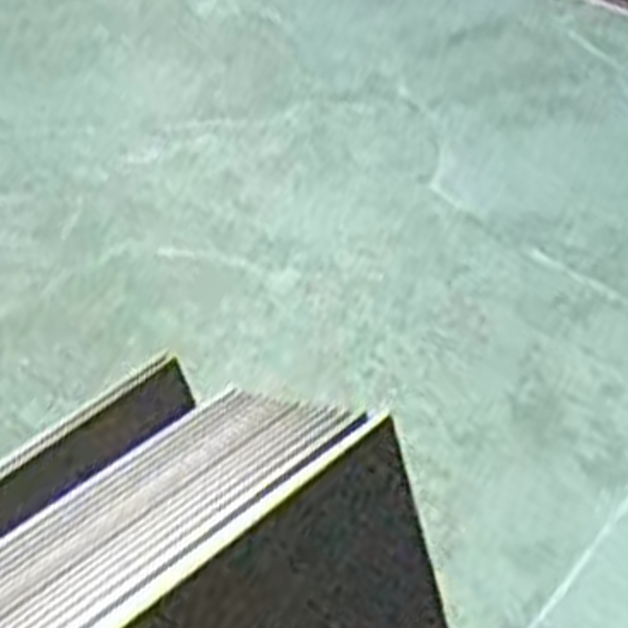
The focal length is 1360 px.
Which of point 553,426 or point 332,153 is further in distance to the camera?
point 332,153

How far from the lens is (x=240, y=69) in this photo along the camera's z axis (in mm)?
812

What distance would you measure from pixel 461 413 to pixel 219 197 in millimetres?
195

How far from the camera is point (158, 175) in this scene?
2.301 feet

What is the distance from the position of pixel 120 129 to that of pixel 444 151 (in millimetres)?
177

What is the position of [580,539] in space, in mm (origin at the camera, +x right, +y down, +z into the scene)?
(96, 81, 496)

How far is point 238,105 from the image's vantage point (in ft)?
2.529

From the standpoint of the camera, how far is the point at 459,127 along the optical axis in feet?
2.495

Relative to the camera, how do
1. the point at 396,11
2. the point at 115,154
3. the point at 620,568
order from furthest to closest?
the point at 396,11, the point at 115,154, the point at 620,568

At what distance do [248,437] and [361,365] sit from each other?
0.307 metres

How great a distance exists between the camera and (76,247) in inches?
25.48

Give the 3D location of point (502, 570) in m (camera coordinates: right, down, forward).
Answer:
(0.067, 0.091, 0.486)

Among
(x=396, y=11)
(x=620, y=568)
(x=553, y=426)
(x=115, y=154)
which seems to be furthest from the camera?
(x=396, y=11)

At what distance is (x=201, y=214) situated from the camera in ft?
2.207

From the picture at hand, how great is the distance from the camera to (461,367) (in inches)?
22.83

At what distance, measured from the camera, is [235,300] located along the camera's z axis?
0.615 metres

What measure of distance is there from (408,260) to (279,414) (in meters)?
0.371

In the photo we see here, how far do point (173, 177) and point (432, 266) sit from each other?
0.148 metres

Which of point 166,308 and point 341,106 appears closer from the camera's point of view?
point 166,308

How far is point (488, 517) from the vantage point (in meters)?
0.508

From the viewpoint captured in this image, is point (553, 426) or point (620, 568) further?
point (553, 426)

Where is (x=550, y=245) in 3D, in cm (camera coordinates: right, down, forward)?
(11.6, -3.4, 66.7)

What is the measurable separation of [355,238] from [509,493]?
0.605 ft
